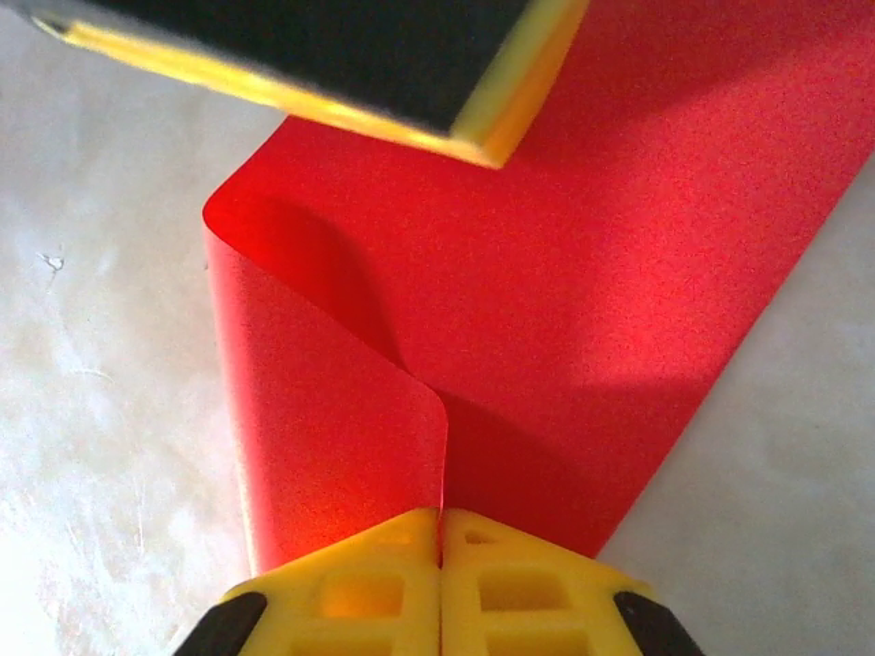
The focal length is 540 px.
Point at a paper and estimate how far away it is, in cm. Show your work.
Pixel: (328, 424)
Edges: (215, 293), (789, 269)
Apparent span = √((789 − 215)² + (293 − 269)²) = 575 px
True span ≈ 10.8 cm
Distance from the camera = focal length × true span ÷ apparent span = 540 × 10.8 ÷ 575 = 10.1 cm
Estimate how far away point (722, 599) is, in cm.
8.2
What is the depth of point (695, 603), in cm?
8.3
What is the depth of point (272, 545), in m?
0.105
